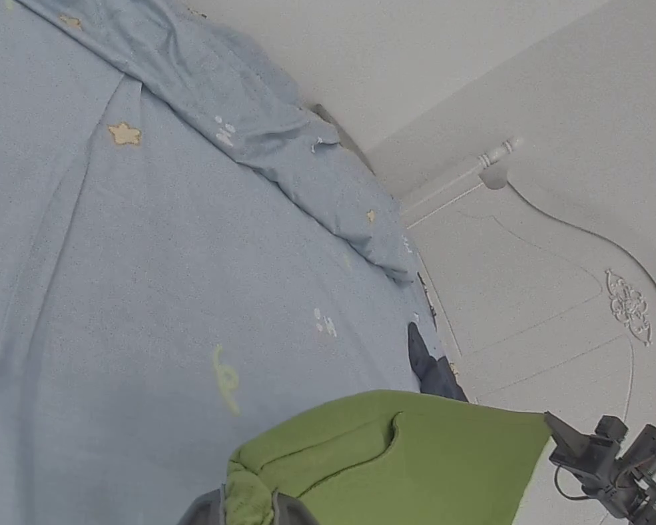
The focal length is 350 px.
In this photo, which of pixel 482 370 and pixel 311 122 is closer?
pixel 311 122

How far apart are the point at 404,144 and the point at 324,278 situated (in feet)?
4.504

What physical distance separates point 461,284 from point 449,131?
771 mm

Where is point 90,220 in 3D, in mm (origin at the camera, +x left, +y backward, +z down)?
(156, -197, -33)

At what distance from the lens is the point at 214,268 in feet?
0.948

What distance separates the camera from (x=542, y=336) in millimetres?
932

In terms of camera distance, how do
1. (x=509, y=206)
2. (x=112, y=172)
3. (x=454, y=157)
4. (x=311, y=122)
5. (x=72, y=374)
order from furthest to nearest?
(x=454, y=157) → (x=509, y=206) → (x=311, y=122) → (x=112, y=172) → (x=72, y=374)

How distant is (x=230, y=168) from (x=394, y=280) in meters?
0.553

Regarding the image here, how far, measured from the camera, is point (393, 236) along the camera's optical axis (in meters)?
0.812

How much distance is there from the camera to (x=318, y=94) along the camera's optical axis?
1.502 m

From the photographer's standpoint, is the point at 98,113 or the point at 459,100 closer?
the point at 98,113

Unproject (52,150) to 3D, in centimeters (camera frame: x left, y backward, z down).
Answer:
(18.9, -19.4, -8.9)

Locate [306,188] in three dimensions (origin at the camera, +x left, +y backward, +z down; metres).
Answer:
(0.032, -0.564, -0.119)

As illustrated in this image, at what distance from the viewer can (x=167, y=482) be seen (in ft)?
0.492

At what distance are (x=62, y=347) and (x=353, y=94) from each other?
5.375 ft

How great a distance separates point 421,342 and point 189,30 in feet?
2.403

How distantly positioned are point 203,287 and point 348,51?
145.7cm

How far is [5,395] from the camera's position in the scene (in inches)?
4.01

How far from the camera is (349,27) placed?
1.310m

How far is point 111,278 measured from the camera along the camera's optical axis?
190 mm

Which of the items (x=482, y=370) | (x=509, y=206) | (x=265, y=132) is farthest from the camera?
(x=509, y=206)

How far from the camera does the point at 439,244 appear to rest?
1.262 metres

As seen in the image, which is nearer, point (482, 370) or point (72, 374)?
point (72, 374)
